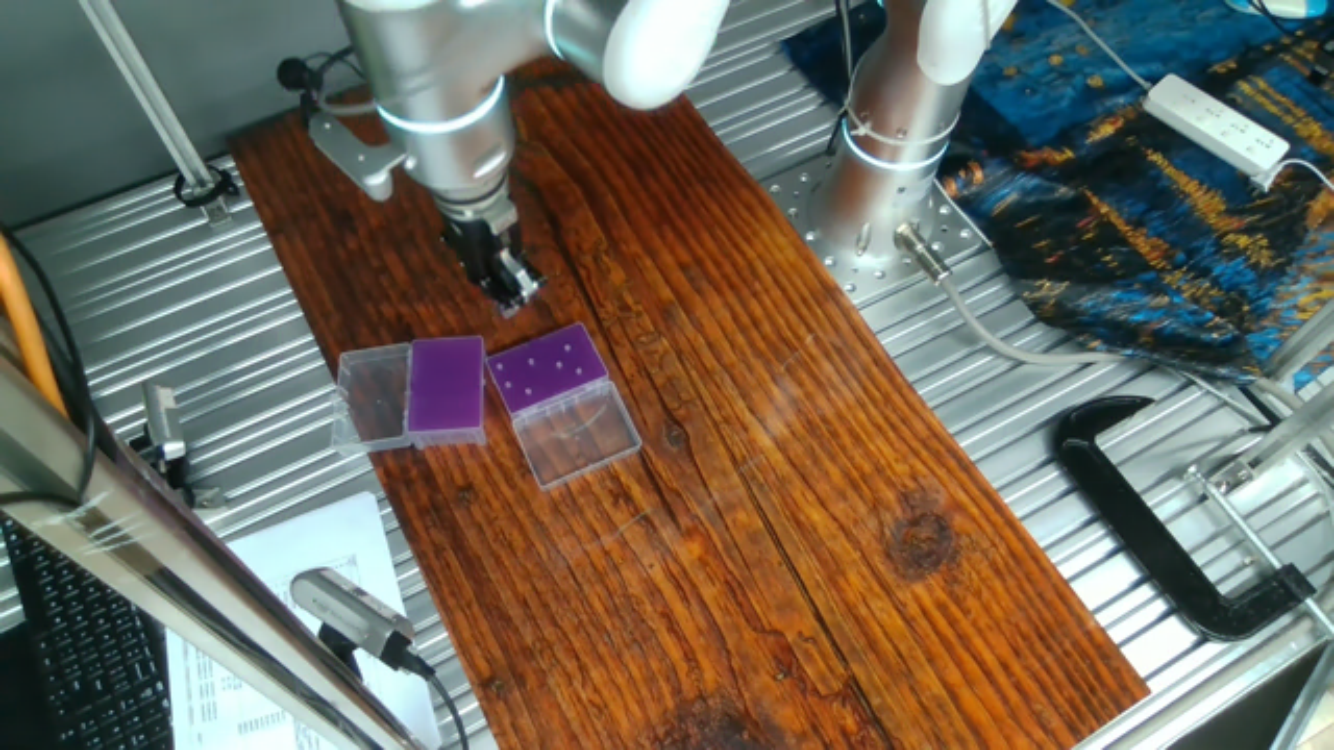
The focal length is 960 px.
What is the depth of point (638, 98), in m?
0.678
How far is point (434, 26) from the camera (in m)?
0.640
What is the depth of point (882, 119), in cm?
105.9
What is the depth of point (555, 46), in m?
0.693
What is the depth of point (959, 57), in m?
0.973
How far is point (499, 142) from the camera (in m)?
0.767
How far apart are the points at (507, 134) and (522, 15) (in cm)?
12.4
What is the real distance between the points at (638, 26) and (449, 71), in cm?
14.2
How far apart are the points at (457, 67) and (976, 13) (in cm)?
52.6
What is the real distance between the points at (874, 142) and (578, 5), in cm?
52.8
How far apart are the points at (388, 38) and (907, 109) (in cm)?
59.6
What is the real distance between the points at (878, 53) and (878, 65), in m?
0.013
